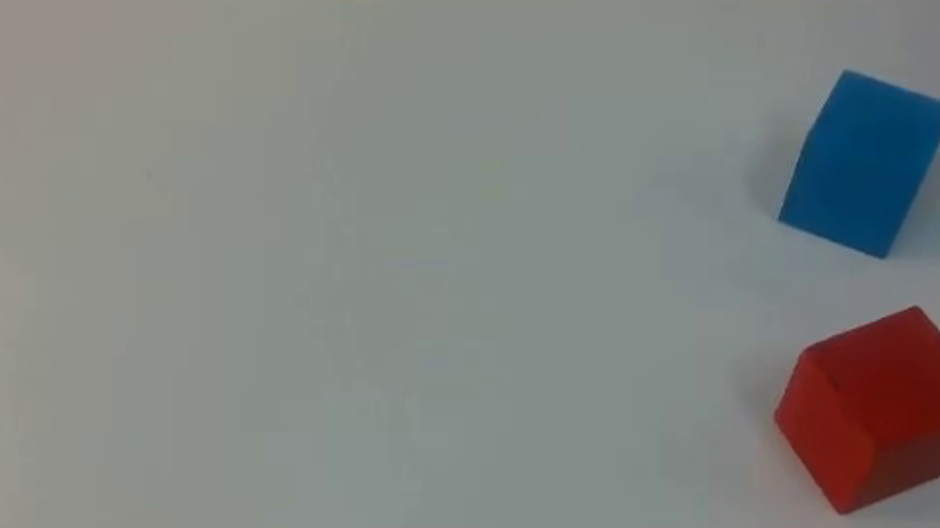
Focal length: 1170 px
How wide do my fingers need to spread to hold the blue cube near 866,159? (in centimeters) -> 5.0 cm.
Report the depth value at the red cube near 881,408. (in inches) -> 16.2 in.
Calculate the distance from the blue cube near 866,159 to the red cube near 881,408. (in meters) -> 0.126 m.
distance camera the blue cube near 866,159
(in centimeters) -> 48.3 cm.
